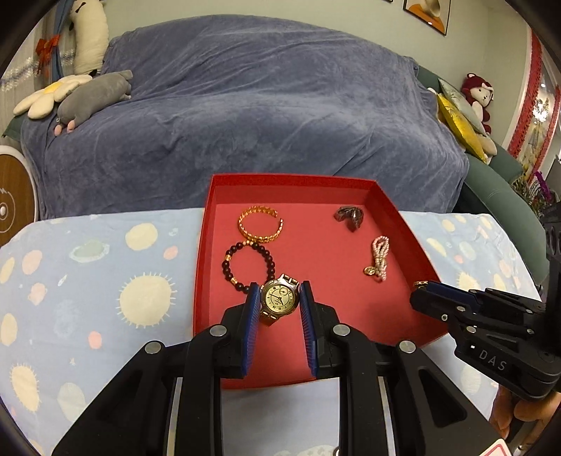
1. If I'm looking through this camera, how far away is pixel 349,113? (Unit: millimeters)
767
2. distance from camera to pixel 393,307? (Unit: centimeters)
22
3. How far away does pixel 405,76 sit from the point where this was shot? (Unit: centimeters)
97
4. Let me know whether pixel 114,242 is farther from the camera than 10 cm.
Yes.
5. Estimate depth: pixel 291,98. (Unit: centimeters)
77
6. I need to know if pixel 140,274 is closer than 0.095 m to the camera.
No.
